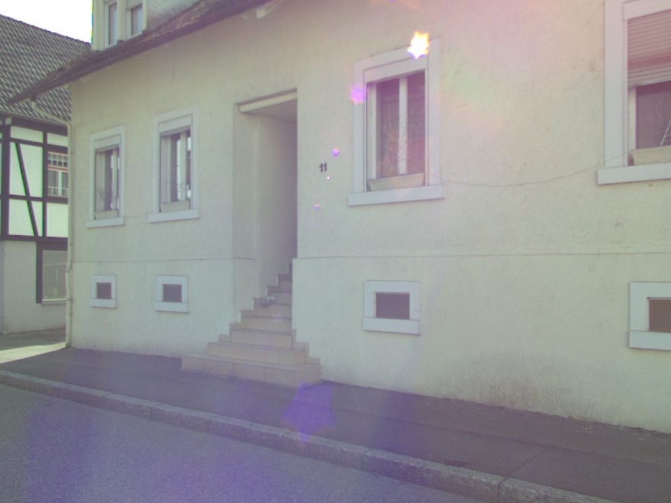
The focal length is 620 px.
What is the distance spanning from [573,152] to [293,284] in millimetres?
4909

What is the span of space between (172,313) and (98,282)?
91.7 inches

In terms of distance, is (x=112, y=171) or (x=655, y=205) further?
(x=112, y=171)

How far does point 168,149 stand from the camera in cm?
1071

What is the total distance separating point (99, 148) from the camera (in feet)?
38.6

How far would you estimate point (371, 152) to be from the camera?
26.6 ft

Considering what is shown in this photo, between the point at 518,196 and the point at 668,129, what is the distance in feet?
5.08

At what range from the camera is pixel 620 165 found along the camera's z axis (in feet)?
20.2

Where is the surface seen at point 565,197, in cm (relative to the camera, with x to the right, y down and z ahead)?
(230, -52, 647)

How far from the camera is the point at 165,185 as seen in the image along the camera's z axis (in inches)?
421

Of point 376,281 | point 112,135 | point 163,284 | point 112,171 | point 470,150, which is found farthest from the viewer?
point 112,171

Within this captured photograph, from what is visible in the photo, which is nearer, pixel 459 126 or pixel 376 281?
pixel 459 126

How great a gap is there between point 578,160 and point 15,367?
9255 millimetres

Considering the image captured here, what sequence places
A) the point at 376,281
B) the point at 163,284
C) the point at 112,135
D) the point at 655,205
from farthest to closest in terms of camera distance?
the point at 112,135 → the point at 163,284 → the point at 376,281 → the point at 655,205

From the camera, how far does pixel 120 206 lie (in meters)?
11.3

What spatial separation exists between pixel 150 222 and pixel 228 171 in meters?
2.03

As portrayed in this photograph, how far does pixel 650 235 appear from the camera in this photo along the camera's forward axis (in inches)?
236

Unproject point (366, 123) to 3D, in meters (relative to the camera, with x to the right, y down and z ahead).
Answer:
(0.39, -1.59, 8.03)

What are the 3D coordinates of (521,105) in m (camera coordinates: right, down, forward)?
(1.95, -1.51, 6.78)

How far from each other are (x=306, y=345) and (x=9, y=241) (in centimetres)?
1031

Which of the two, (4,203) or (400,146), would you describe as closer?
(400,146)

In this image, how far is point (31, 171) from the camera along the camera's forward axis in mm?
15532

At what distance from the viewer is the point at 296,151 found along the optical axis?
10.6 m
